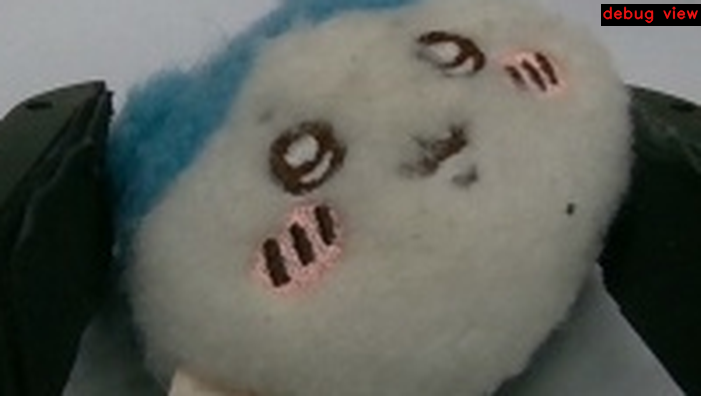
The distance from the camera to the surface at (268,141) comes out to 3.4 in.
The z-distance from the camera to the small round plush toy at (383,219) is 3.2 in.
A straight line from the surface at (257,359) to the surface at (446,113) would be 1.4 in long.
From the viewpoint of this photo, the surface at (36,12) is 4.8 in away.
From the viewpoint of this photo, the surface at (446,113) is 3.4 in away.
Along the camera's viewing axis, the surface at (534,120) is 3.2 in out.
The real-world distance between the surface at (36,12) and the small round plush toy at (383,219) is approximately 3.0 in.
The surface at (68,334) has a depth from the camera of 3.2 in.
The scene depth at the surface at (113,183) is 3.4 in.
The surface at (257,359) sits 2.8 in from the camera.
